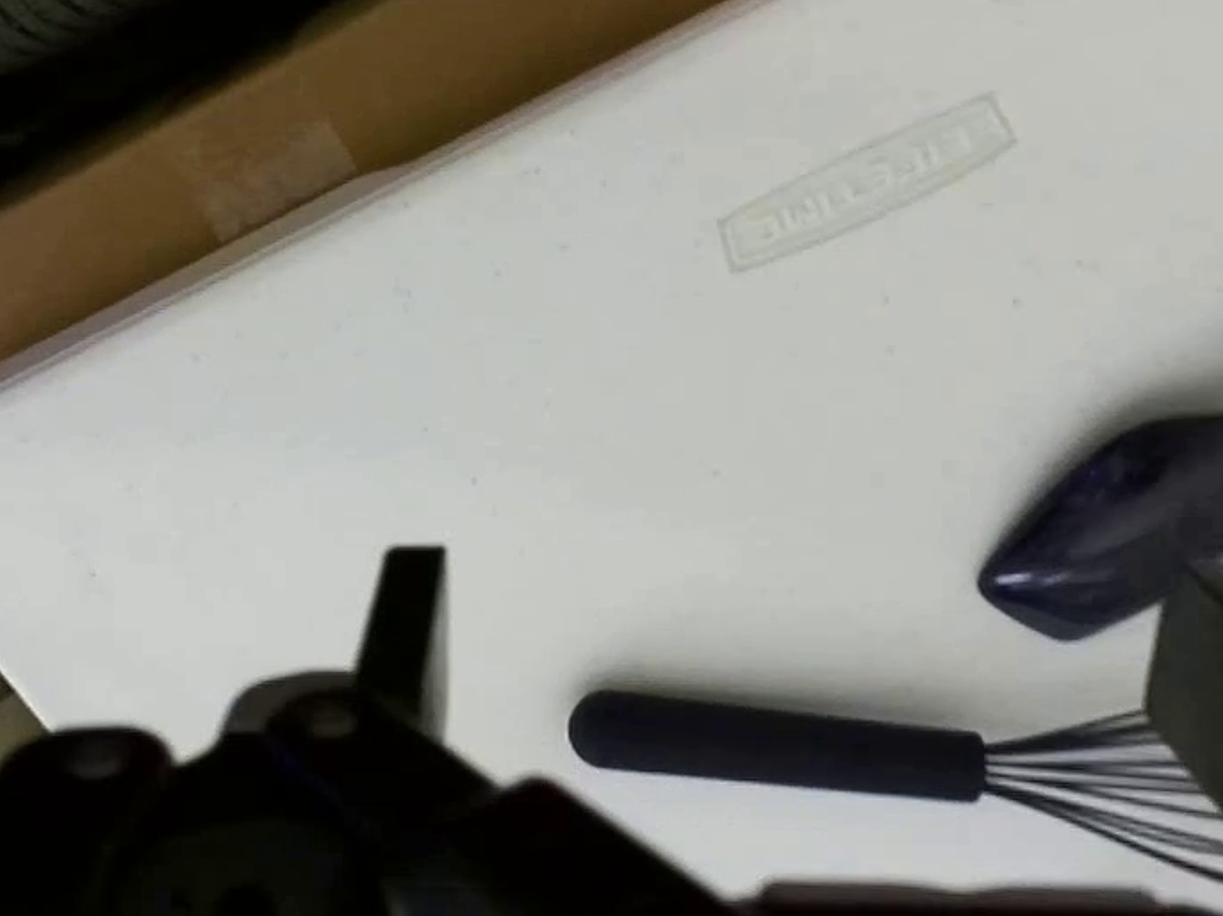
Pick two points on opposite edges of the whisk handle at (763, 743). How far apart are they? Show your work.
Physical size ≈ 13.0 cm
Endpoints: (569, 725), (984, 765)
Apparent size = √((984 - 569)² + (765 - 725)²) = 417 px
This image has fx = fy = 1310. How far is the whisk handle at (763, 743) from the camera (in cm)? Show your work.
Distance from the camera = focal length · physical size / apparent size = 1310 · 13.0 / 417 = 40.8 cm
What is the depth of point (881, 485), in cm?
38.1
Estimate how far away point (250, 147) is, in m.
0.39
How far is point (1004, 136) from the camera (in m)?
0.34
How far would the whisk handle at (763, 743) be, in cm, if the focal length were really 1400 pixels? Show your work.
Distance from the camera = focal length · physical size / apparent size = 1400 · 13.0 / 417 = 43.6 cm
